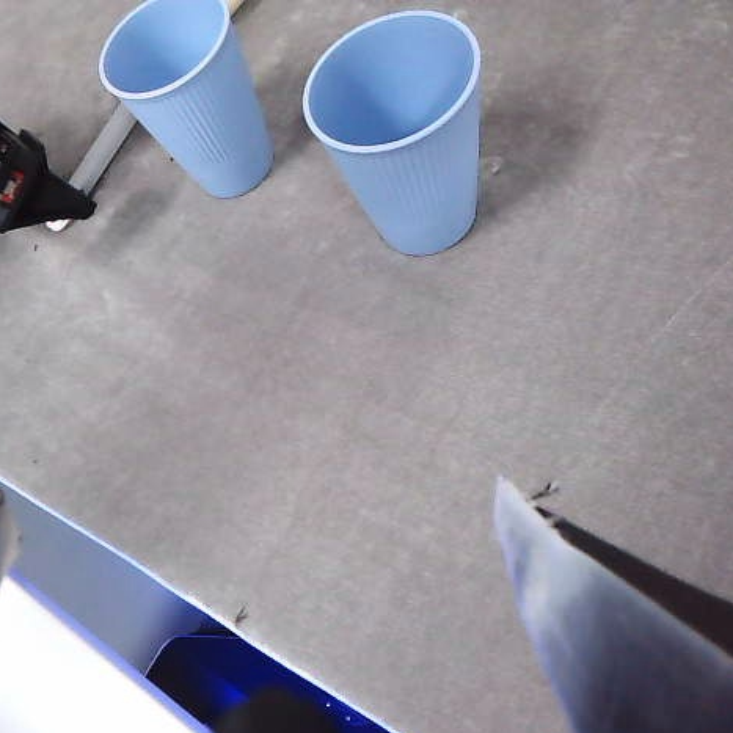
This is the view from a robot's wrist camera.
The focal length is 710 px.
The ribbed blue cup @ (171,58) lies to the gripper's left.
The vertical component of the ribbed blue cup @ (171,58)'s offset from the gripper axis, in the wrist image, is 96mm up.
